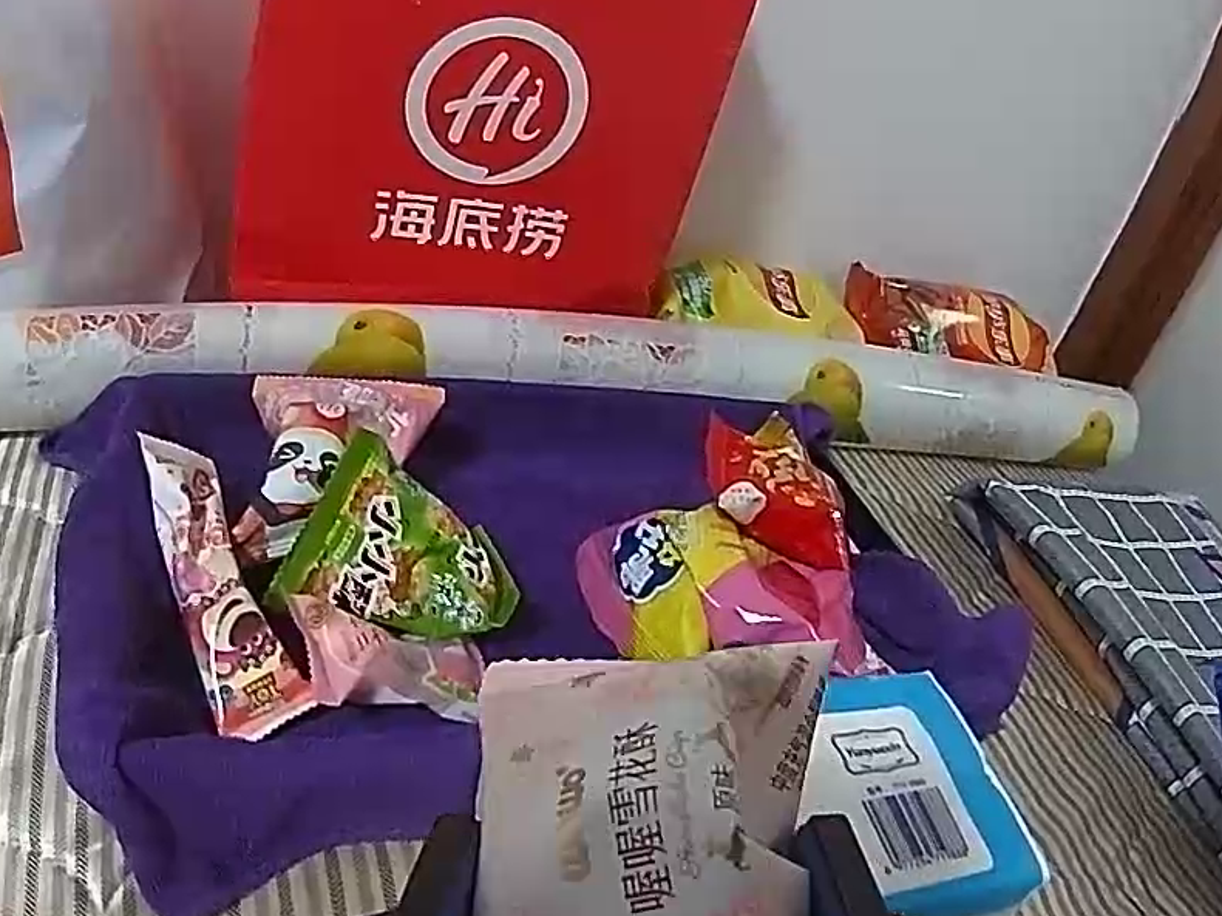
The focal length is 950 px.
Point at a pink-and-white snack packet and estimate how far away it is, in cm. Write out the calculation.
Position in the image: (641, 902)
Edge pixels: (476, 896), (807, 909)
Apparent size = √((807 − 476)² + (909 − 896)²) = 331 px
Actual size ≈ 3.7 cm
Depth = focal length × actual size / apparent size = 950 × 3.7 / 331 = 10.6 cm
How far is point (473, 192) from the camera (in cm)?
42.2
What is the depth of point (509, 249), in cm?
44.9
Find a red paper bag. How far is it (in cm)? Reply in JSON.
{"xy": [496, 51], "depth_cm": 37.1}
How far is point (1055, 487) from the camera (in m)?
0.53
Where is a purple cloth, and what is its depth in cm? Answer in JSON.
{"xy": [539, 464], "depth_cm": 44.3}
